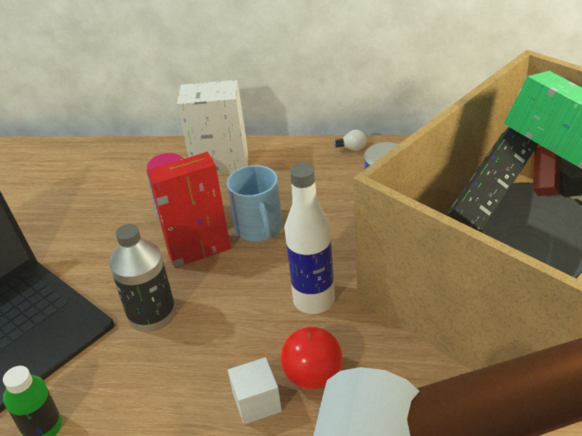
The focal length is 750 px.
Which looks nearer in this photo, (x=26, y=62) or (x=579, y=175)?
(x=579, y=175)

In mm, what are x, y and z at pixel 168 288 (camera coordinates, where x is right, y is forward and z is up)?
(-170, 1036, -97)

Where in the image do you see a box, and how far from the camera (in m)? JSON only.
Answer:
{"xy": [190, 208], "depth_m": 1.086}

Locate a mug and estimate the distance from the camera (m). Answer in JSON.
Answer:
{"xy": [257, 208], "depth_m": 1.130}

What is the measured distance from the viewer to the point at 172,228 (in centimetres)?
109.4

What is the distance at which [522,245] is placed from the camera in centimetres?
106.1

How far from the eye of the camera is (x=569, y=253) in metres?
1.025

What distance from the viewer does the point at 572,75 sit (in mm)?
1075

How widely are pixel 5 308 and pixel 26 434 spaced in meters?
0.241

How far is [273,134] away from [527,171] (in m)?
0.486

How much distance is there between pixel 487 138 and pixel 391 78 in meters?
0.280

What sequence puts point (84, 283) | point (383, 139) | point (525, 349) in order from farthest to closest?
point (383, 139) > point (84, 283) > point (525, 349)

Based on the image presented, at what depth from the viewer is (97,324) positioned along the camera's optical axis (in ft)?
3.447

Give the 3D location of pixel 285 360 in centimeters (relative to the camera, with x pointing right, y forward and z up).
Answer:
(-0.7, 92.2, -17.6)

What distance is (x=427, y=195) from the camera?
3.463ft

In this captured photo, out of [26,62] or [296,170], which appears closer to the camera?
[296,170]

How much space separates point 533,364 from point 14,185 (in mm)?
1034

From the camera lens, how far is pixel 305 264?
98.6 cm

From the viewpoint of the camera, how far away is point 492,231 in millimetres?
1073
